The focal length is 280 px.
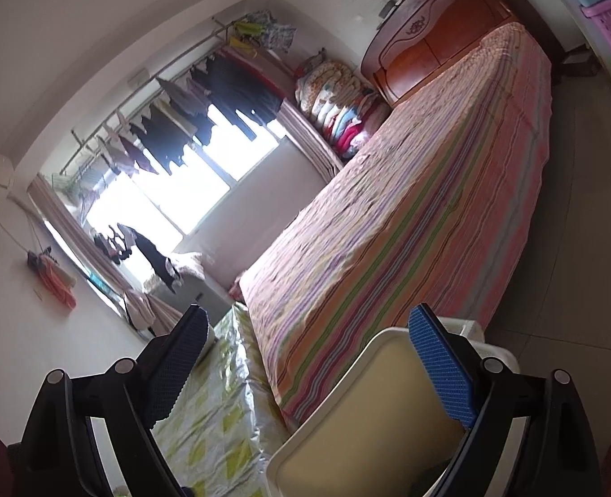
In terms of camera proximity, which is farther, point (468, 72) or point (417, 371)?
point (468, 72)

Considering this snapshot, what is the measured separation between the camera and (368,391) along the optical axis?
9.96 inches

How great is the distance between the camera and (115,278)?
1.701 metres

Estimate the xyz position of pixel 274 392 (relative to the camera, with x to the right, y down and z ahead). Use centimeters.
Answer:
(-5.4, 25.0, 43.3)

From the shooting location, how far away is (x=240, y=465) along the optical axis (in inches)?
10.12

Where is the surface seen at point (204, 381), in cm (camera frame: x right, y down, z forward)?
(-27.8, 36.9, 66.1)

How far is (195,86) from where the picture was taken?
2.178 m

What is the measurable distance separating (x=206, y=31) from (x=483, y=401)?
3.291m

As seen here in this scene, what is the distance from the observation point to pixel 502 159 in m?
0.567

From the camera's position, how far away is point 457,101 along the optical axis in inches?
28.57

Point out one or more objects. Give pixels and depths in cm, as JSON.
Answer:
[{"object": "bin", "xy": [350, 459], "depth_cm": 22.9}]

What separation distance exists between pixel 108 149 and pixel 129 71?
698 millimetres

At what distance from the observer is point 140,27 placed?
1.306m

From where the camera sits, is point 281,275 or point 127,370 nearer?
point 127,370

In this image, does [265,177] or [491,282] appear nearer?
[491,282]

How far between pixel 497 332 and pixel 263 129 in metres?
3.081

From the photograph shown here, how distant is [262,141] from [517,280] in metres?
2.967

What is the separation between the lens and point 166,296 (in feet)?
6.809
